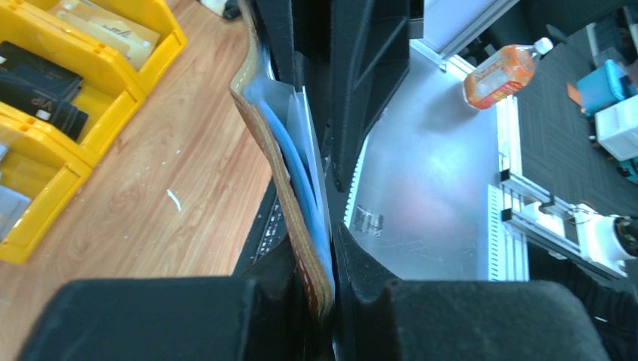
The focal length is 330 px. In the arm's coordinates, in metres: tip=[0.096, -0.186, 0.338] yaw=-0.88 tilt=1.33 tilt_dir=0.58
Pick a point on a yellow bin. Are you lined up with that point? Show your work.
Yellow bin: at (43, 171)
Going straight down, the gripper lands at: (217, 291)
Error right in the image ≈ -0.220 m
Error up in the image ≈ 0.117 m
Image right, in the arm's axes = (cos(yaw), sin(yaw)) = (cos(-0.88), sin(-0.88)) = (0.637, -0.771)
Image up, in the arm's axes = (-sin(yaw), cos(yaw)) = (0.771, 0.637)
Move = error right × image right + error up × image up = -0.220 × (0.637, -0.771) + 0.117 × (0.771, 0.637) = (-0.050, 0.244) m
New position = tip + move = (0.096, -0.186) + (-0.050, 0.244) = (0.046, 0.058) m
Length of the move = √((-0.050)² + 0.244²) = 0.249 m
Lined up (within 0.02 m)? 0.249 ≥ 0.02, so no
